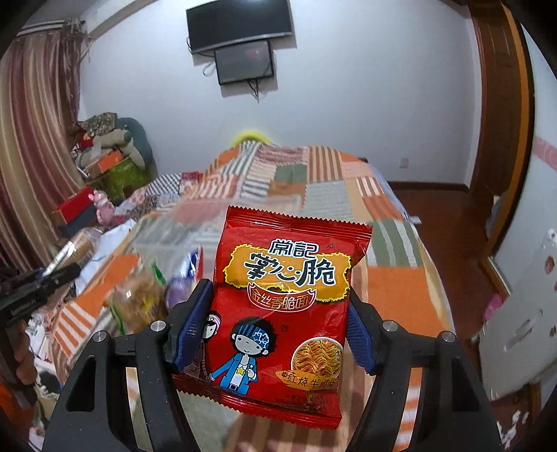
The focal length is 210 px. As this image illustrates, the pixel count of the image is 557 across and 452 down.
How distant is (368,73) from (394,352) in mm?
1743

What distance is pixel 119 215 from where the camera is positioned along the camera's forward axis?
0.96 meters

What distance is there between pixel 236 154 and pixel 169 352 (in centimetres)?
85.0

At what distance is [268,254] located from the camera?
0.11 metres

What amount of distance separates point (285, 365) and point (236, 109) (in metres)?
1.67

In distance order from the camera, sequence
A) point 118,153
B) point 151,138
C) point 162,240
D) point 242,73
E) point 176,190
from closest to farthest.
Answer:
point 162,240, point 176,190, point 242,73, point 118,153, point 151,138

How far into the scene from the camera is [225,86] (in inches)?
51.10

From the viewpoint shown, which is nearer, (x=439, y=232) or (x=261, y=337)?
(x=261, y=337)

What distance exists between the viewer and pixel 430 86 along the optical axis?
1.08 metres

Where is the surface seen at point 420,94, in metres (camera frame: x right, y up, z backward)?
(1.186, 1.096, -1.147)

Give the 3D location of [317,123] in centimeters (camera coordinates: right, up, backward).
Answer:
(33.5, 80.0, -144.5)

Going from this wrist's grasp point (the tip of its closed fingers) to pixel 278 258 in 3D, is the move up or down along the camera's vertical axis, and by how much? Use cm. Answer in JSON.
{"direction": "up", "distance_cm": 2.2}

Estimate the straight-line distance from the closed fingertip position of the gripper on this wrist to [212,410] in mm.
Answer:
147

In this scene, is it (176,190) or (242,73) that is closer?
(176,190)

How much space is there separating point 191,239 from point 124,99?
1.87m

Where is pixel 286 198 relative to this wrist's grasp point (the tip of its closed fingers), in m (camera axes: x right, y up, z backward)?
(0.040, 0.130, -0.489)

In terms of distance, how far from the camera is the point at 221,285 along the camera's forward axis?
4.08 inches

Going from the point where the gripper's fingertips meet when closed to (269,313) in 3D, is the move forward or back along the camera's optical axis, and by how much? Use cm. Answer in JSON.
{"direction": "back", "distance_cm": 3.6}

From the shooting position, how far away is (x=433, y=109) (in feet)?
3.92

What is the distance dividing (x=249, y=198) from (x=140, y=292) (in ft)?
1.50

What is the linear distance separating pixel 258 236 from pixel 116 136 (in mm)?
1929

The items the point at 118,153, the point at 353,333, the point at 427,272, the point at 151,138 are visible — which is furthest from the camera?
the point at 151,138

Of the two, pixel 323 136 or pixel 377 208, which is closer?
pixel 377 208

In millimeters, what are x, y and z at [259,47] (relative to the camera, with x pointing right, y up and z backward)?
(-88, 1228, -1047)

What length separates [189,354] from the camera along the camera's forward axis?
0.07 m

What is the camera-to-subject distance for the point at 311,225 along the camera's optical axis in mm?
124

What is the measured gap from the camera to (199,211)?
54.6cm
